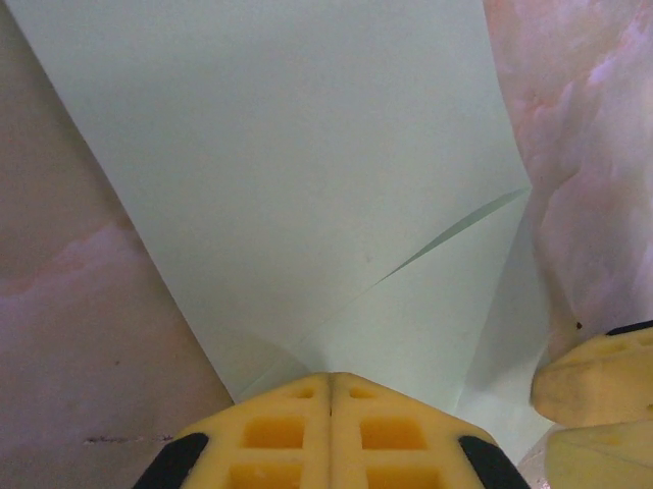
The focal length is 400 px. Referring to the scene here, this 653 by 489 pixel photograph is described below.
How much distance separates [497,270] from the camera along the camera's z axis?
121mm

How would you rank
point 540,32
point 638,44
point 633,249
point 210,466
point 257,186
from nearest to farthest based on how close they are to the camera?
point 210,466 < point 257,186 < point 540,32 < point 638,44 < point 633,249

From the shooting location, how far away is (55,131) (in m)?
0.06

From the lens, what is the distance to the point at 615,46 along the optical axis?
13.4 cm

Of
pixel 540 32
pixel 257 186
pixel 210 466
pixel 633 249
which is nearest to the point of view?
pixel 210 466

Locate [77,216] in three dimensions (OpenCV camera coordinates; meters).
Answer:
(-0.041, -0.005, 0.065)

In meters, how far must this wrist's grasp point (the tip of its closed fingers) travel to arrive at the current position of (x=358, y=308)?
0.02

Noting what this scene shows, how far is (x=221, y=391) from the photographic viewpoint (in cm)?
8.2

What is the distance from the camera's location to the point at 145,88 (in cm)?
6.7

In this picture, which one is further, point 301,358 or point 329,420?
point 301,358

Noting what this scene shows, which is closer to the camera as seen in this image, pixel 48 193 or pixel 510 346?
pixel 48 193

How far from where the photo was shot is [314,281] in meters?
0.09

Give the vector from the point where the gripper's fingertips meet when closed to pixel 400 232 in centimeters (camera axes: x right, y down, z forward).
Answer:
(1.7, -3.3, 0.4)

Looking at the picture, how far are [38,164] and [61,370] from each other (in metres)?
0.03

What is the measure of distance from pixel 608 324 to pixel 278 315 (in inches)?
5.86

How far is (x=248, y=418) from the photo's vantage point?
0.07 meters

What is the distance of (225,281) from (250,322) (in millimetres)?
10

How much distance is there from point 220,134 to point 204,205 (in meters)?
0.01

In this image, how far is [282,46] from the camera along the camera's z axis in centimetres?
7.7

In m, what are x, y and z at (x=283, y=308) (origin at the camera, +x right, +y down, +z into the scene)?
(-0.009, 0.014, 0.086)

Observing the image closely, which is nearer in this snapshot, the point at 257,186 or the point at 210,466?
the point at 210,466

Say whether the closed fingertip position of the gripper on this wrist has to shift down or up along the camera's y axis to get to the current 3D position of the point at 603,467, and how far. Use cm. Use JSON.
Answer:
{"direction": "down", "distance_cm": 2.2}

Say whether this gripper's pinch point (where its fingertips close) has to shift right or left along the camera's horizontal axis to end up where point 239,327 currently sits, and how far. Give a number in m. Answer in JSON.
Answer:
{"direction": "left", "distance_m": 0.019}

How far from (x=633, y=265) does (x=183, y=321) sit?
17.9 centimetres

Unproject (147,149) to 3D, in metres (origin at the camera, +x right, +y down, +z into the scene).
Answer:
(-0.031, -0.016, 0.068)

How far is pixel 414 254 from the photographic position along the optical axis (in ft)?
0.34

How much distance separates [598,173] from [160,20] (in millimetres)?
146
